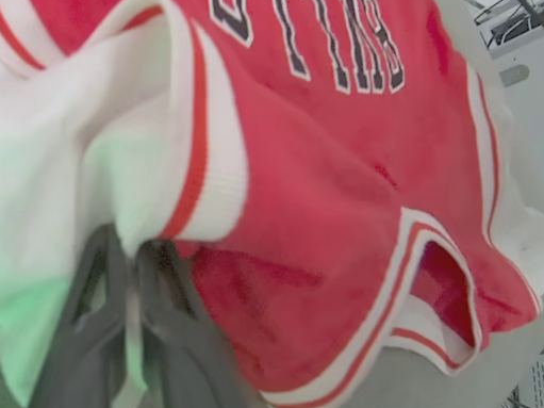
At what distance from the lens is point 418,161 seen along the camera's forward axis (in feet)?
0.92

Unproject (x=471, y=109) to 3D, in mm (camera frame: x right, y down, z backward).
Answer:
(119, -59, -356)

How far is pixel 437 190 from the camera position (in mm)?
286

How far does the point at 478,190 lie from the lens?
1.077 ft

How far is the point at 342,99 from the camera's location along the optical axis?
238 millimetres

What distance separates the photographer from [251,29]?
0.20 meters

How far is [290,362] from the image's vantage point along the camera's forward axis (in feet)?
0.51

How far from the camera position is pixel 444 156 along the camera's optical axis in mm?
306

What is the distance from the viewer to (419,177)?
10.82 inches

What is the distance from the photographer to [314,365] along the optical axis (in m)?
0.16
